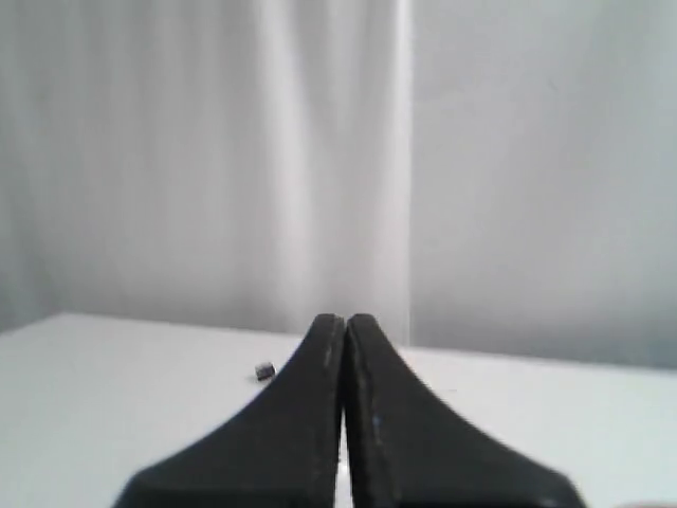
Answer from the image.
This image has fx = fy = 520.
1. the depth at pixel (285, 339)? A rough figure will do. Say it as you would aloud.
eighty-nine centimetres
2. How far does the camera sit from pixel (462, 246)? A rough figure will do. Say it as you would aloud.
eighty-two centimetres
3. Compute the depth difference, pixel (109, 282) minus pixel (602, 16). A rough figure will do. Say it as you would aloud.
forty-one centimetres
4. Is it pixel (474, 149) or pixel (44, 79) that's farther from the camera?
pixel (44, 79)
